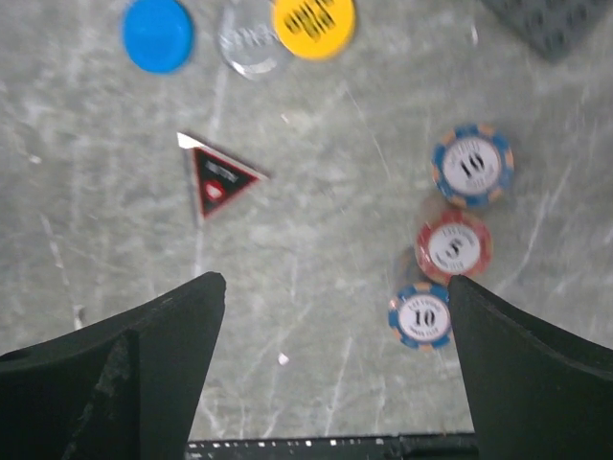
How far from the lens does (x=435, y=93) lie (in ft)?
0.84

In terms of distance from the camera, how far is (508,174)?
0.20m

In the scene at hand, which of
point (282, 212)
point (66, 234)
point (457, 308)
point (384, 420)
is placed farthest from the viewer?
point (66, 234)

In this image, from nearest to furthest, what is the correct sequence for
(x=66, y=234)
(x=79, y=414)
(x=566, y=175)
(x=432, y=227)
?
(x=79, y=414), (x=432, y=227), (x=566, y=175), (x=66, y=234)

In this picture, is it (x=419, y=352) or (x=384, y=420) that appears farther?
(x=384, y=420)

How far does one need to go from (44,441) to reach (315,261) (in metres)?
0.24

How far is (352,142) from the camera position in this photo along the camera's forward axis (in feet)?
0.90

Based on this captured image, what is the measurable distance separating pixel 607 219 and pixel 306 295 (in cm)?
21.0

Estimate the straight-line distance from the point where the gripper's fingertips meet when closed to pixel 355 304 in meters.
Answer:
0.16

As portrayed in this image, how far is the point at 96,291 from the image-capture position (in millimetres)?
357

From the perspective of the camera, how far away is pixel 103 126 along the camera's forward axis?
31.8 centimetres

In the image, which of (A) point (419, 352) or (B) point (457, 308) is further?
(A) point (419, 352)

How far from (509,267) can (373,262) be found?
0.09 m

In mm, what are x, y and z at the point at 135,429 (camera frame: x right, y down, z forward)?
(-37, 44, 95)

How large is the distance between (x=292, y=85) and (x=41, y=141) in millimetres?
201

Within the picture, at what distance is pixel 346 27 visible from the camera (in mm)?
253

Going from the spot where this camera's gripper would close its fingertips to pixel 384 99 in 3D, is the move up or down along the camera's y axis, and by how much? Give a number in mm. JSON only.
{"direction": "up", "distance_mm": 102}

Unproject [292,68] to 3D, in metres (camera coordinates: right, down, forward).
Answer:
(-0.009, -0.106, 0.274)

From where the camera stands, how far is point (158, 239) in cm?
33.0

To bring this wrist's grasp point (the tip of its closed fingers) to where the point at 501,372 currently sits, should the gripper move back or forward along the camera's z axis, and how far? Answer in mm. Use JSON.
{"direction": "back", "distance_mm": 59}

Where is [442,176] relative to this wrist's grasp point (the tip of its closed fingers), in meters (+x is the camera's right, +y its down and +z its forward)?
(0.058, -0.045, 0.054)

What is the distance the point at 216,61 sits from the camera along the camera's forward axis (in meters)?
0.28

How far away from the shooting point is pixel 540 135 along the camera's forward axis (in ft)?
0.80

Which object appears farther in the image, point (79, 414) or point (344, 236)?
point (344, 236)

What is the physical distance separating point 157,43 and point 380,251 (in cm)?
20.7

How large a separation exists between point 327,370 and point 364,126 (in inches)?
7.32

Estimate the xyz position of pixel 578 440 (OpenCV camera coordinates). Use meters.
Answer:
(0.042, 0.032, 0.059)
